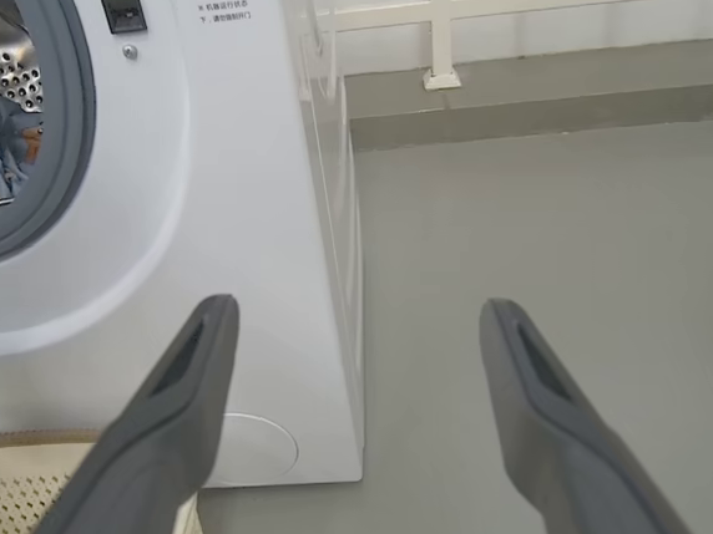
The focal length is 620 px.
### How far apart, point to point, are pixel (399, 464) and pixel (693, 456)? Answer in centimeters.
Close to 26.7cm.

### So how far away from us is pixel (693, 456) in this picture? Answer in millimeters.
The camera is 571mm from pixel (693, 456).

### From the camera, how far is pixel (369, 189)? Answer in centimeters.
It's 100.6cm away.

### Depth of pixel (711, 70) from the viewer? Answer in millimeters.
1051mm, roughly.

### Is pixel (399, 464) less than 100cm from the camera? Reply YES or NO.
YES

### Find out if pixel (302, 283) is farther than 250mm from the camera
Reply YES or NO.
YES

